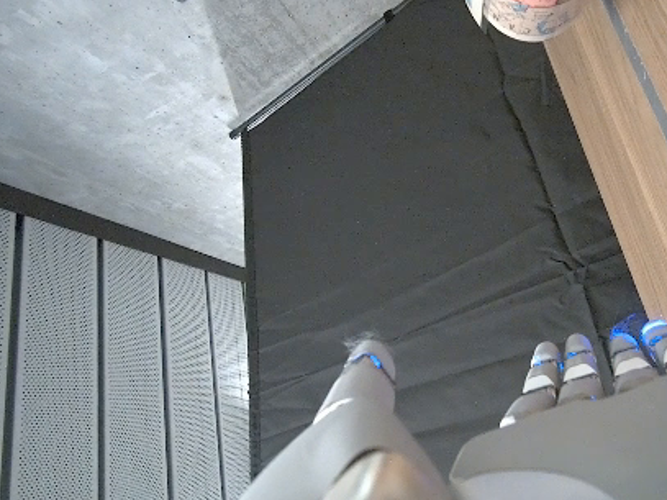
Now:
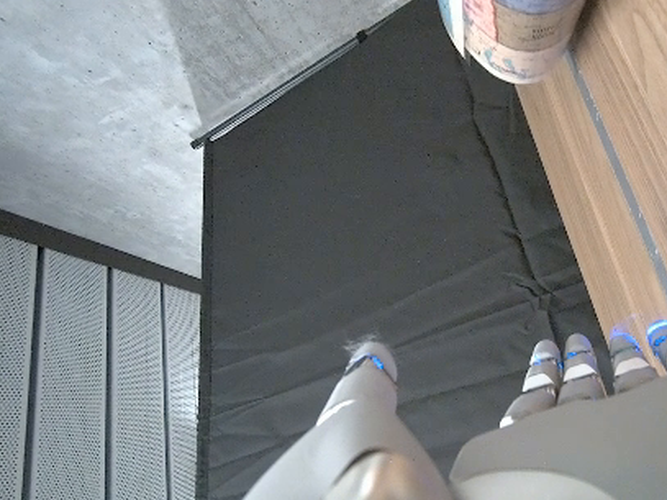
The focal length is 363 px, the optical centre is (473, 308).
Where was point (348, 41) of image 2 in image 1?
[375, 22]
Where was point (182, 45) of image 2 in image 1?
[219, 36]
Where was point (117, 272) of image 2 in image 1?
[166, 262]
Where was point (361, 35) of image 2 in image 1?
[388, 15]
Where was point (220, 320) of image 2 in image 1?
[264, 302]
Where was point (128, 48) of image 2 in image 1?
[170, 43]
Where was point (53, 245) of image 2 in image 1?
[110, 237]
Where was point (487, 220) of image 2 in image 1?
[520, 195]
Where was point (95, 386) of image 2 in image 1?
[153, 367]
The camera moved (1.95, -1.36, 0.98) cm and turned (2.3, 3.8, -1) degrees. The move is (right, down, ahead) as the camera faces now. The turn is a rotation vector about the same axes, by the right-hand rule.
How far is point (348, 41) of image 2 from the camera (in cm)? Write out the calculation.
In image 1: (375, 22)
Lens distortion: small, but non-square pixels can throw off triangulation
Depth ≈ 94.8 cm
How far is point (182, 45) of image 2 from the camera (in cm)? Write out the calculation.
In image 1: (219, 36)
Lens distortion: small, but non-square pixels can throw off triangulation
Depth ≈ 86.1 cm
